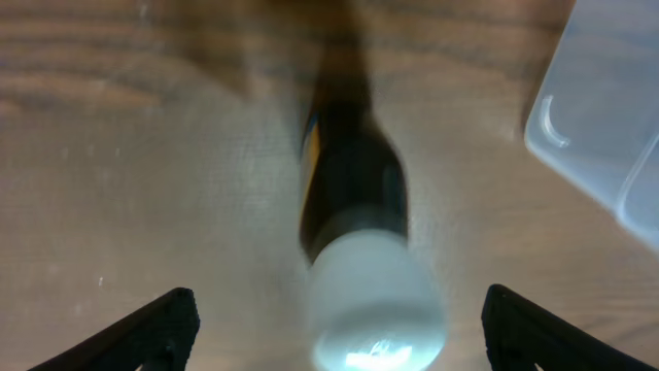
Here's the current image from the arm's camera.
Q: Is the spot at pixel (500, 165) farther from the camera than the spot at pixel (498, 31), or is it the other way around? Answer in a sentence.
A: For the spot at pixel (500, 165) versus the spot at pixel (498, 31), the deeper object is the spot at pixel (500, 165).
